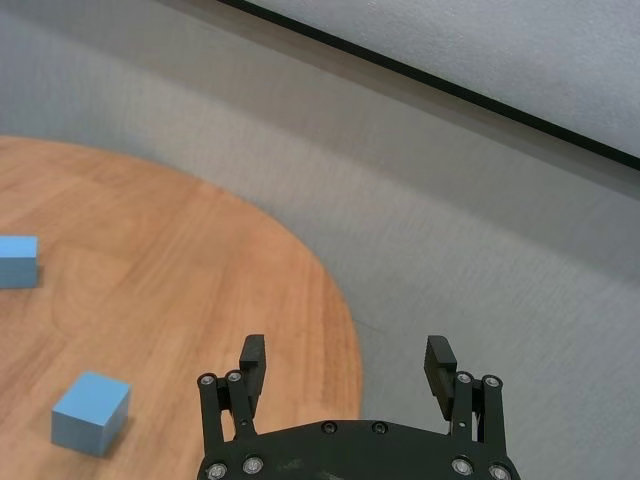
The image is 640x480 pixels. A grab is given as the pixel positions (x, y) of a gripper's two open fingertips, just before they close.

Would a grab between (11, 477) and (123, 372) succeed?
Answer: Yes

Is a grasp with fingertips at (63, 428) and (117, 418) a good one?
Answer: No

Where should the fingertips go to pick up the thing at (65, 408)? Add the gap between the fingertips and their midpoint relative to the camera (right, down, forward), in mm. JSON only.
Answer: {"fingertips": [[49, 407], [134, 436]], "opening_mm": 52, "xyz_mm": [-135, 107, 232]}

